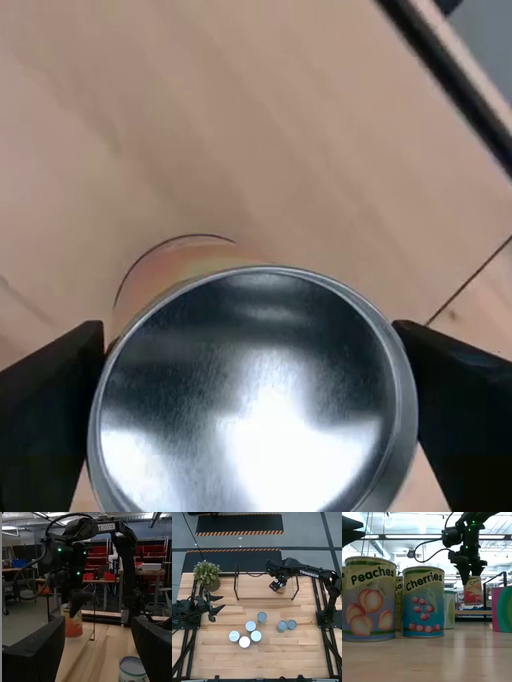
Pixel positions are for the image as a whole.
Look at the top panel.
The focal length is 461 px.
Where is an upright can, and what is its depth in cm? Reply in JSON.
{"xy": [247, 391], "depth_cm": 9.1}
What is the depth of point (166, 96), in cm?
20.1
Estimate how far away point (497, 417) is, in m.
0.07
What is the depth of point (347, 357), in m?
0.09
